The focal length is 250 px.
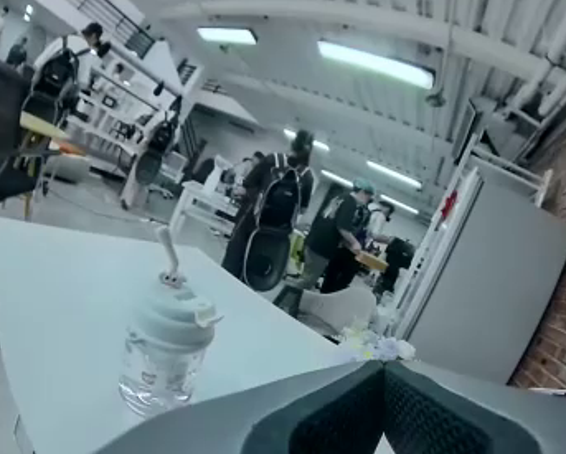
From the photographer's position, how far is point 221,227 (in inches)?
93.92

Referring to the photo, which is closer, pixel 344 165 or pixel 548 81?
pixel 548 81

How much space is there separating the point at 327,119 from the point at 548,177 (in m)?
3.646

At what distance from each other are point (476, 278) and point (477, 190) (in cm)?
37.6

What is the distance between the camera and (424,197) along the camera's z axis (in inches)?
144.22

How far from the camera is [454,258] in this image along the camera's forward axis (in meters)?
0.818

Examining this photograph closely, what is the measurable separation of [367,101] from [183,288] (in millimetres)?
3855

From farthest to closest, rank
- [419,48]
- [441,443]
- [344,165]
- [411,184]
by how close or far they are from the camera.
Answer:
[344,165] > [411,184] > [419,48] > [441,443]

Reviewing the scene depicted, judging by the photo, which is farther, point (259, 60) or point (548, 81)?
point (259, 60)

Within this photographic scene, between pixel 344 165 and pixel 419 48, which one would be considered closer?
pixel 419 48

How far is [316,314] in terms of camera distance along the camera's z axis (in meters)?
1.351

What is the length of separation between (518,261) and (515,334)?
0.314 meters

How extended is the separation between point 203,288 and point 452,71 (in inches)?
106.26

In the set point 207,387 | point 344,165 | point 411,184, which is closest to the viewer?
point 207,387

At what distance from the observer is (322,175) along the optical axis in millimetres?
4786

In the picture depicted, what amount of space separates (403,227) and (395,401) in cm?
427.6

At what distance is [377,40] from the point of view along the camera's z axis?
82.19 inches

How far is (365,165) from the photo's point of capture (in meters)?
4.167

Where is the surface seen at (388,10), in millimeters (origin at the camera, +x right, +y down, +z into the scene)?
(727, -1896, 1642)

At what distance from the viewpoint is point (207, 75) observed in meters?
4.583

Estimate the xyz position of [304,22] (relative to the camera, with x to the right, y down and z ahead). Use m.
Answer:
(0.063, -2.281, 2.428)

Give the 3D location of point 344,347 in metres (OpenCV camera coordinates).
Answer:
(0.110, 0.243, 0.461)

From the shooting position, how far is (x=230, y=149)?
5.159 meters
